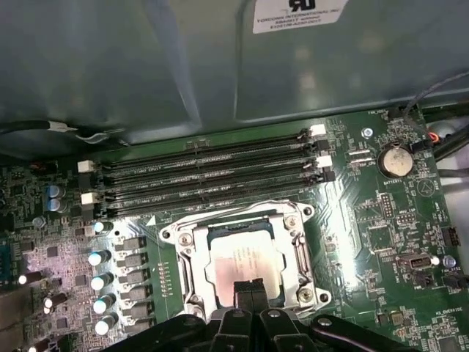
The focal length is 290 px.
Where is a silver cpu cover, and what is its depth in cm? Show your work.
Position in the image: (256, 241)
Endpoints: (180, 277), (308, 253)
Apparent size = sqrt((308 - 180)^2 + (277 - 253)^2) = 130 px
Physical size: about 8.3 cm
Depth = focal length * physical size / apparent size = 290 * 8.3 / 130 = 18.5 cm
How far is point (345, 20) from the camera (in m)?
0.102
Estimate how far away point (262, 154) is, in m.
0.197
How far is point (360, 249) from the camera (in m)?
0.192
